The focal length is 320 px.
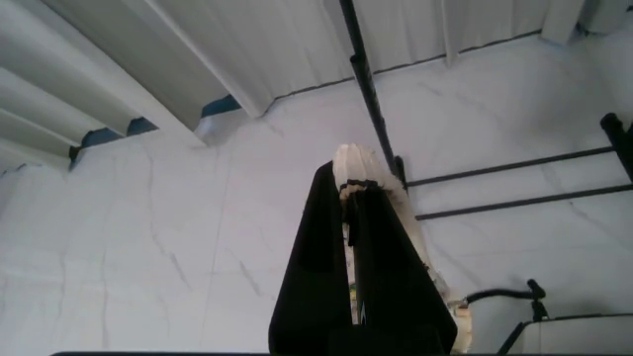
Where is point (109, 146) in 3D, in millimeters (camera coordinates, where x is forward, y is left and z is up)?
(1978, 1251, 206)

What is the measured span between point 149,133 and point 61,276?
87.7cm

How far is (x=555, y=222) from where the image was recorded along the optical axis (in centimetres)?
102.3

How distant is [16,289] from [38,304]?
0.227m

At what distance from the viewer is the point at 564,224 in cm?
101.3

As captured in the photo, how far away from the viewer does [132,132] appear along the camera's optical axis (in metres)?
1.901

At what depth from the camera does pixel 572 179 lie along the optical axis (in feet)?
3.476

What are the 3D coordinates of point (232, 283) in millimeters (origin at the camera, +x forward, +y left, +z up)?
(1310, 325, -417)

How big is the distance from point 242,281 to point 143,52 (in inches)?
39.14

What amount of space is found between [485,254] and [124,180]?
1796 mm

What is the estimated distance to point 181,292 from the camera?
137.4cm

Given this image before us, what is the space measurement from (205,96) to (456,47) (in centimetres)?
115.6

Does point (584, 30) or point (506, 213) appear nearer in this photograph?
point (506, 213)

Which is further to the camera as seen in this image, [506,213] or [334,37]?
[334,37]

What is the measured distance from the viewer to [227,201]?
1496 mm

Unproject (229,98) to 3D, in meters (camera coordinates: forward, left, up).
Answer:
(1.683, 0.433, 0.426)

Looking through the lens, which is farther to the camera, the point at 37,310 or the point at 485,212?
the point at 37,310

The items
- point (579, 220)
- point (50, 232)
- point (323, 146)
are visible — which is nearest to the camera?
point (579, 220)

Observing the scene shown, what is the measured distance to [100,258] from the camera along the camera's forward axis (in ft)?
5.324

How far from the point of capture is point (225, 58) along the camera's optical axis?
1.366m

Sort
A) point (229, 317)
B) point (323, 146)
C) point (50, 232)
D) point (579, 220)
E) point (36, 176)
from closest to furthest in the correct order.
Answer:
point (579, 220)
point (229, 317)
point (323, 146)
point (50, 232)
point (36, 176)

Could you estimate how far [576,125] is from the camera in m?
1.133

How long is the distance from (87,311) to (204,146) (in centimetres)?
94.3
